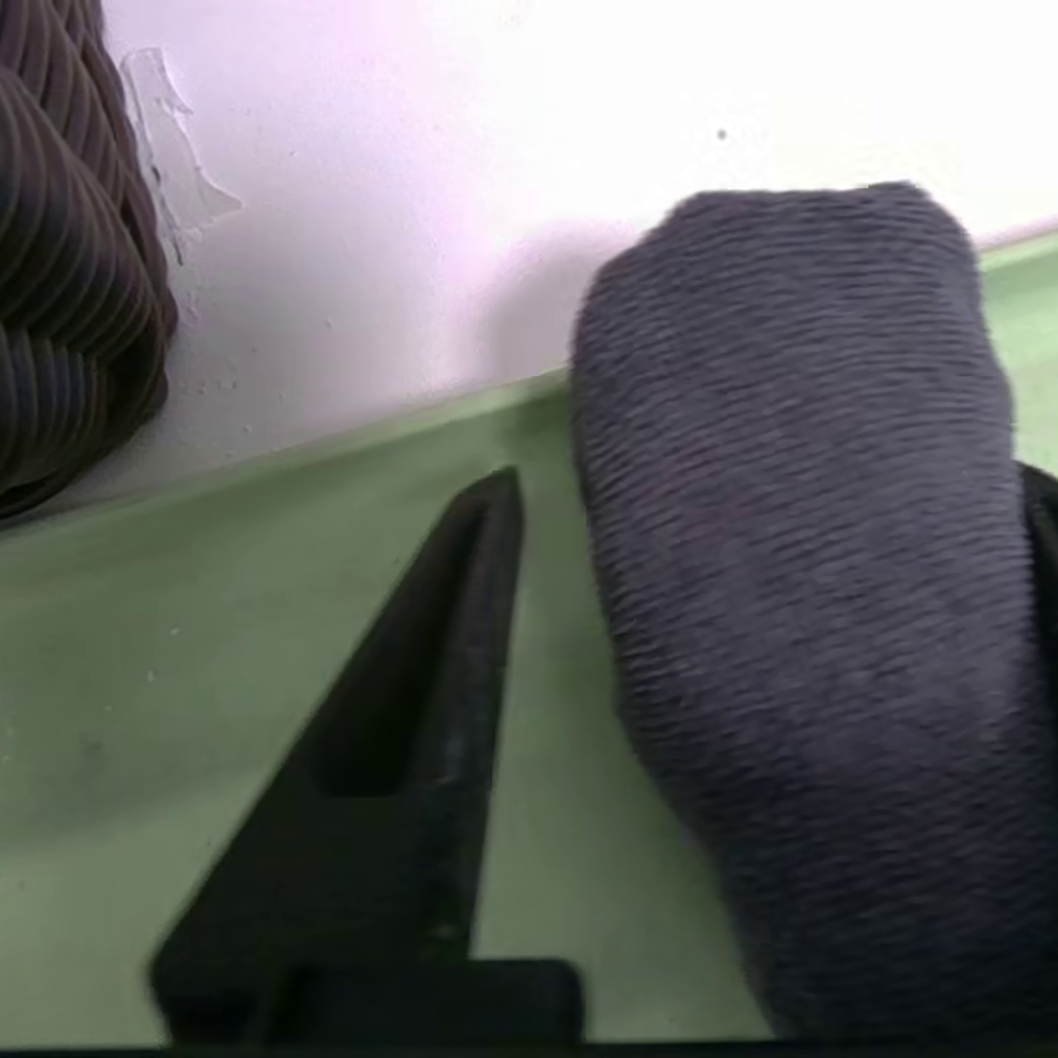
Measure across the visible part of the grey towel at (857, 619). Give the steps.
Real size ≈ 4.4 cm
Edges: (618, 658), (1030, 591)
Apparent size = √((1030 − 618)² + (658 − 591)²) = 417 px
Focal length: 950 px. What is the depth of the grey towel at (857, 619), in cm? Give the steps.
Distance = focal length × real size ÷ apparent size = 950 × 4.4 ÷ 417 = 10.0 cm
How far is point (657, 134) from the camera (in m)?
0.15
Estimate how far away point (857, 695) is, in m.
0.09
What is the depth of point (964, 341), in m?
0.10
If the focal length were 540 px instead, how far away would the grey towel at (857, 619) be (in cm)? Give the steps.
Distance = focal length × real size ÷ apparent size = 540 × 4.4 ÷ 417 = 5.7 cm
